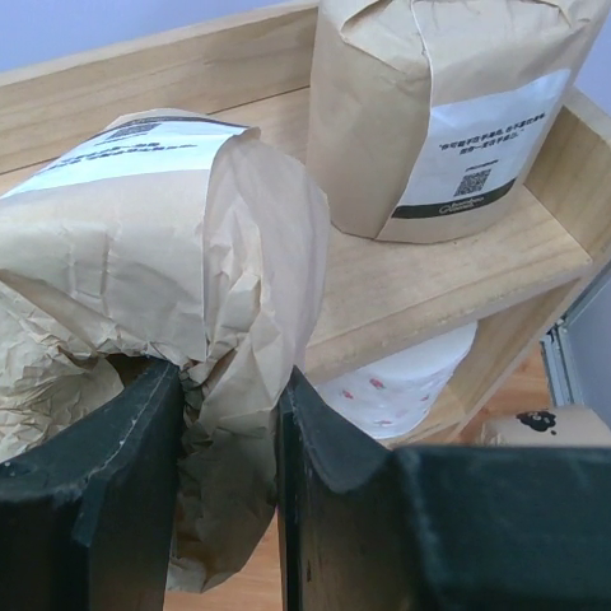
The gripper tips — how far from the crumpled kraft roll at <108, 255>, in centimeters? Tell me briefly.
Around 4.9 centimeters, I'd say.
